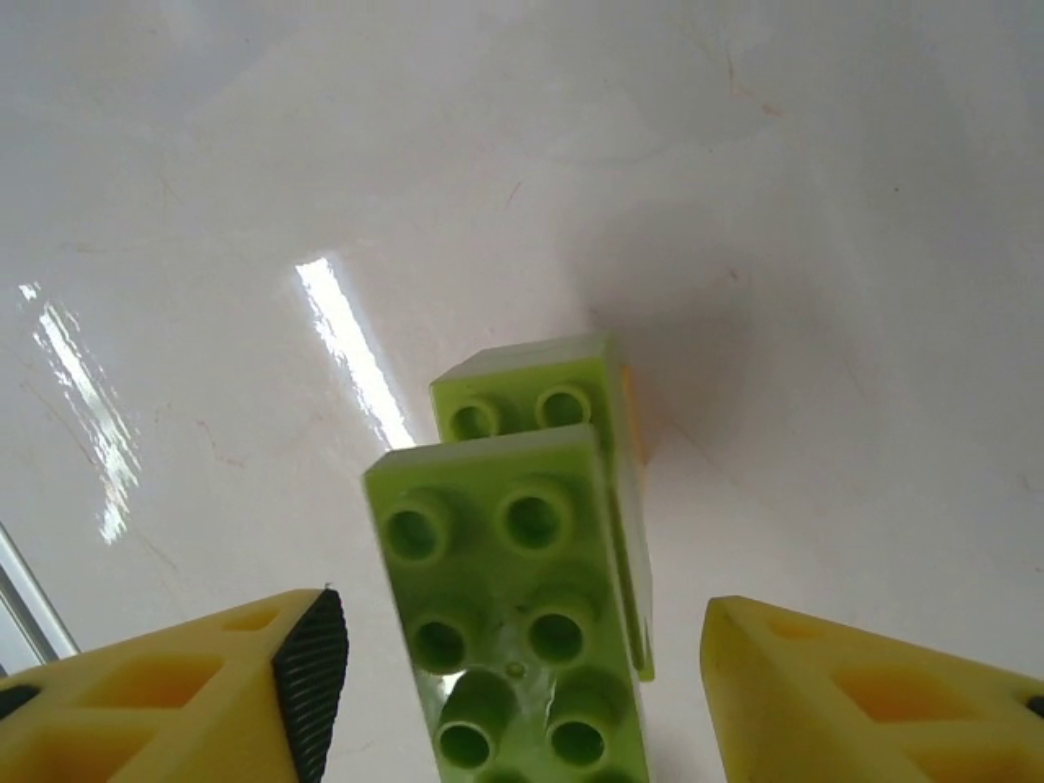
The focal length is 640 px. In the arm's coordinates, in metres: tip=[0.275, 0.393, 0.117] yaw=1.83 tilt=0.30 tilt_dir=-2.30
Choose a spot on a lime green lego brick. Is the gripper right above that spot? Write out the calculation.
Lime green lego brick: pixel (495, 537)
Where the gripper would land: (528, 620)
Gap right in the picture ~ -0.004 m
Gap up in the picture ~ 0.015 m
Picture right, in the arm's axes = (cos(yaw), sin(yaw)) = (cos(1.83), sin(1.83)) = (-0.256, 0.967)
Picture up, in the arm's axes = (-sin(yaw), cos(yaw)) = (-0.967, -0.256)
Move = gap right * picture right + gap up * picture up = -0.004 * (-0.256, 0.967) + 0.015 * (-0.967, -0.256) = (-0.013, -0.008) m
New position = tip + move = (0.275, 0.393) + (-0.013, -0.008) = (0.262, 0.385) m
Distance to move = sqrt((-0.013)**2 + (-0.008)**2) = 0.015 m
Lined up (within 0.02 m)? 0.015 < 0.02, so yes
